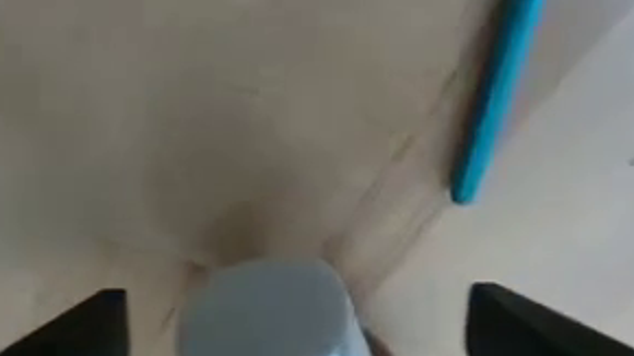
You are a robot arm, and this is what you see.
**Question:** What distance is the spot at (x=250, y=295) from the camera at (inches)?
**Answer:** It's about 4.1 in away.

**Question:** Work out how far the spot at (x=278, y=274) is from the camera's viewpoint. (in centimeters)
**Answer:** Maybe 10.7 cm.

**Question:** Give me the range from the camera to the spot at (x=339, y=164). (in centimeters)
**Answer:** About 11.4 cm.

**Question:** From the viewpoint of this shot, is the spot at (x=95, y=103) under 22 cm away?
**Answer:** Yep.

